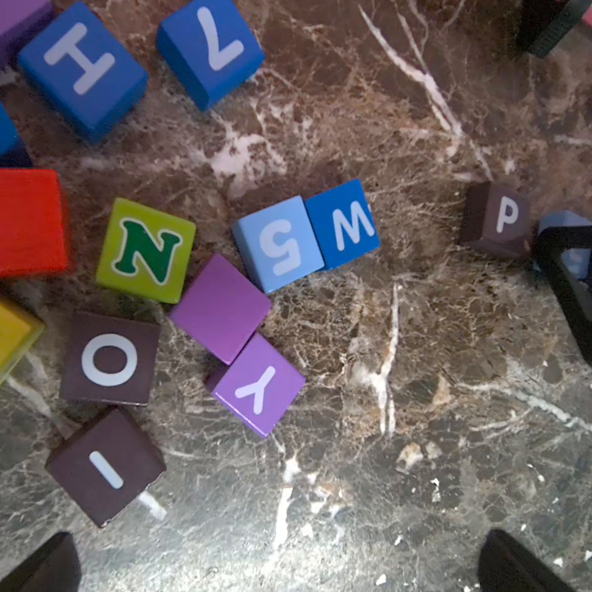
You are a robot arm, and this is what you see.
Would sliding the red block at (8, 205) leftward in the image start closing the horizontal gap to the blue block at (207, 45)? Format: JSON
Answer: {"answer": "no"}
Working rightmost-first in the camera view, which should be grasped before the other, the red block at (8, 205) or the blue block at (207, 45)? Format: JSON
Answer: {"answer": "the blue block"}
